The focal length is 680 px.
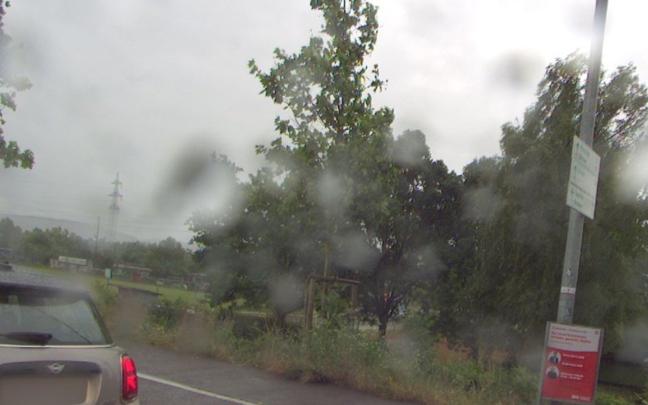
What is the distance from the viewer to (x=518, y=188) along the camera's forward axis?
106ft

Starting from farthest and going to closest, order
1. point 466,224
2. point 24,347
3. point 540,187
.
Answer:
point 466,224
point 540,187
point 24,347

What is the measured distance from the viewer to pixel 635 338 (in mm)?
46893

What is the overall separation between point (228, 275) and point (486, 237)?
16932 millimetres

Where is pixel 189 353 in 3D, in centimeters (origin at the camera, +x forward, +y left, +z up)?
(1089, 217, -235)

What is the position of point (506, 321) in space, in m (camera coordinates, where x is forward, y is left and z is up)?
(32.82, -9.09, -5.64)

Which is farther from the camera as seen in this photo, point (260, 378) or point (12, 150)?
point (12, 150)

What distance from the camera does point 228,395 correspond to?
7.91 metres

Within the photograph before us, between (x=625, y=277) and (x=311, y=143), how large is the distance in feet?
90.2

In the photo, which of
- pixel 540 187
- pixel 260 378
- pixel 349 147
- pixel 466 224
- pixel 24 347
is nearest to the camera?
pixel 24 347

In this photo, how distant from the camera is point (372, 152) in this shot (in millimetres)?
11384

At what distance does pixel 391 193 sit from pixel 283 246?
31776mm

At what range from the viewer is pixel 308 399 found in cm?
816

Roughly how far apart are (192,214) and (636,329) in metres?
30.7

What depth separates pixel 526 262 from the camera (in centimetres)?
3268

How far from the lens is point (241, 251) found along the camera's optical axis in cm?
4615

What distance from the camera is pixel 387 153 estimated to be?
414 inches

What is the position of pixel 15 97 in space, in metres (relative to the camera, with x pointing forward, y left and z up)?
(19.81, 8.48, 2.71)

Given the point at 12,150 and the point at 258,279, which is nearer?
the point at 12,150

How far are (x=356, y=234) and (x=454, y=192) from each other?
20.8 ft

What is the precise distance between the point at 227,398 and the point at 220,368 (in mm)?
2149

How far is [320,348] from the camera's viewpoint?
1008cm

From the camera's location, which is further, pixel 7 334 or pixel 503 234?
pixel 503 234
